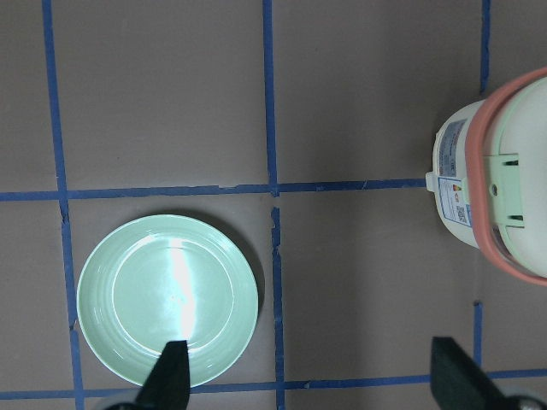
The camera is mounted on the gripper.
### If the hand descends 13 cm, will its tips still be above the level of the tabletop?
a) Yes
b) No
a

